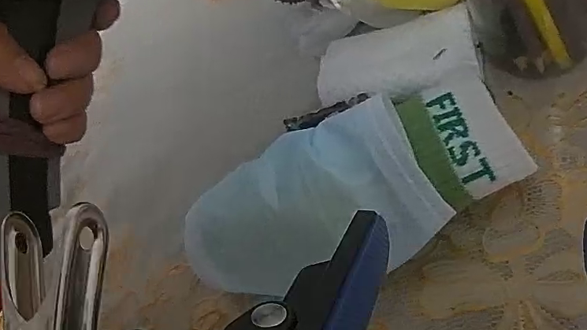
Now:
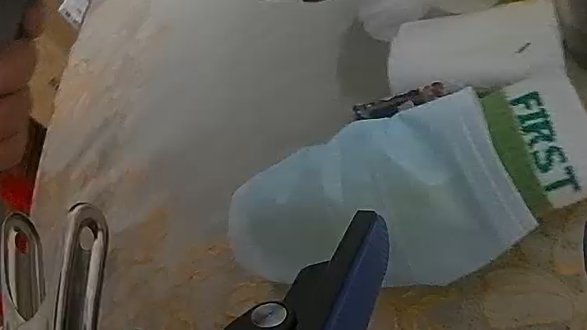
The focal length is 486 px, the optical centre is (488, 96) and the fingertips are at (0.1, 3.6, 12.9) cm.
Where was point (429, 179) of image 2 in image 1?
[353, 180]
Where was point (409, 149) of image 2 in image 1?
[333, 155]
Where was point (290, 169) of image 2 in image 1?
[233, 184]
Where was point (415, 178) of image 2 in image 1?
[340, 181]
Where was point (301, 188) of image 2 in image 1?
[244, 201]
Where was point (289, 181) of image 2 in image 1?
[233, 195]
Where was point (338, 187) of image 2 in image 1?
[274, 196]
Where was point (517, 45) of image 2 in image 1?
[434, 52]
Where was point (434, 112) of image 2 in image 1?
[353, 119]
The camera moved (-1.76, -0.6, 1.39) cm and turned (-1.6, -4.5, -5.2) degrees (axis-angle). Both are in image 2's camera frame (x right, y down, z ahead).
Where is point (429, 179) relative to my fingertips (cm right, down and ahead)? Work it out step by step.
In image 1: (353, 180)
Lens distortion: too large to triangulate
Depth ~ 14.8 cm
Right of the camera = (x - centre x) * depth / focal length = (429 - 488) * 14.8 / 486 = -1.8 cm
Down from the camera = (y - centre y) * depth / focal length = (179 - 96) * 14.8 / 486 = 2.5 cm
From the fingertips = (right, down, depth) - fingertips = (-1.8, 2.5, 14.8) - (0.1, 3.6, 12.9) = (-1.9, -1.1, 1.9) cm
Between the fingers? no
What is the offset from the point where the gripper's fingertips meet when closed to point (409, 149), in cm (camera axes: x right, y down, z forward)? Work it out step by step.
In image 1: (333, 155)
Lens distortion: too large to triangulate
Depth ~ 15.3 cm
Right of the camera = (x - centre x) * depth / focal length = (409 - 488) * 15.3 / 486 = -2.5 cm
Down from the camera = (y - centre y) * depth / focal length = (149 - 96) * 15.3 / 486 = 1.7 cm
From the fingertips = (right, down, depth) - fingertips = (-2.5, 1.7, 15.3) - (0.1, 3.6, 12.9) = (-2.6, -1.9, 2.4) cm
Between the fingers? no
